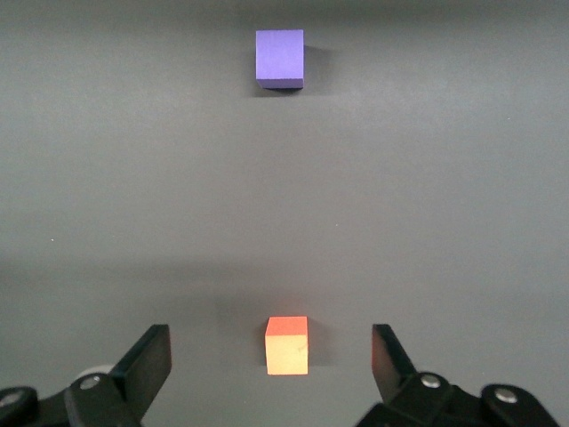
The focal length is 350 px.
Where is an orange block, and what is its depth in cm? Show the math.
Pixel: (287, 333)
Opposite edges: (286, 317), (286, 374)
Size in pixels = 374 − 317 = 57 px
Actual size ≈ 8.3 cm
Distance = focal length × actual size ÷ size in pixels = 350 × 8.3 ÷ 57 = 51.0 cm
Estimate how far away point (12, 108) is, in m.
0.533
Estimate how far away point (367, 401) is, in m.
0.572
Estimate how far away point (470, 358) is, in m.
0.550
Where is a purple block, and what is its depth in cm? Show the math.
Pixel: (279, 46)
Opposite edges: (256, 59), (303, 59)
Size in pixels = 303 − 256 = 47 px
Actual size ≈ 6.2 cm
Distance = focal length × actual size ÷ size in pixels = 350 × 6.2 ÷ 47 = 46.2 cm
